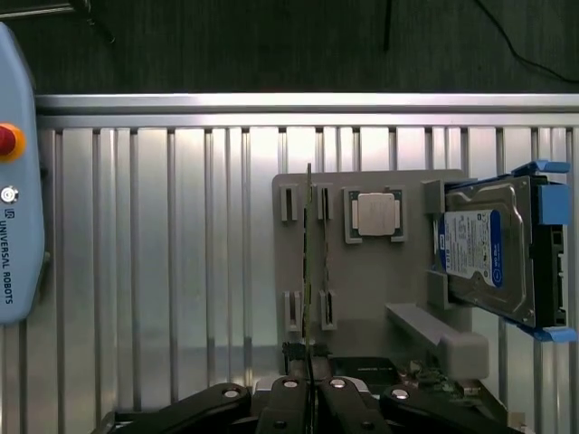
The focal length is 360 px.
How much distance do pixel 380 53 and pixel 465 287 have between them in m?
1.153

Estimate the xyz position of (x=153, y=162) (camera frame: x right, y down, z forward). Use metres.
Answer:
(-0.144, -0.063, 0.379)

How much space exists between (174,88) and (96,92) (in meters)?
0.266

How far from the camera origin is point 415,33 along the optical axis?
126.0 cm

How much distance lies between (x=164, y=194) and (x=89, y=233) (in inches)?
3.54

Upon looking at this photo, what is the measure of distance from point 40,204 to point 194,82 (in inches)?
39.17

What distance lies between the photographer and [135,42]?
1.216 meters

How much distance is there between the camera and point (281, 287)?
0.375 m

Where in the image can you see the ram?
(309, 261)

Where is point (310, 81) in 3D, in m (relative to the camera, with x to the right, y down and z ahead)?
(0.076, -0.485, 1.236)

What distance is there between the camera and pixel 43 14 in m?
1.128

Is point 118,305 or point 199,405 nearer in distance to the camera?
point 199,405

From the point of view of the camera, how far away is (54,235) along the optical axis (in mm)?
373

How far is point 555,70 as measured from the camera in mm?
1278

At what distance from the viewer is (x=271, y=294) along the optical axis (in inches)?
14.90

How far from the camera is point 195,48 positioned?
1.222 metres

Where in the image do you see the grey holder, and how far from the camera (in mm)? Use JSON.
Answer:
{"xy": [407, 280], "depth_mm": 378}

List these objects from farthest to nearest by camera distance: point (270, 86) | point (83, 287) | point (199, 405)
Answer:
point (270, 86)
point (83, 287)
point (199, 405)

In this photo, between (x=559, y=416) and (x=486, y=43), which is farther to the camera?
(x=486, y=43)
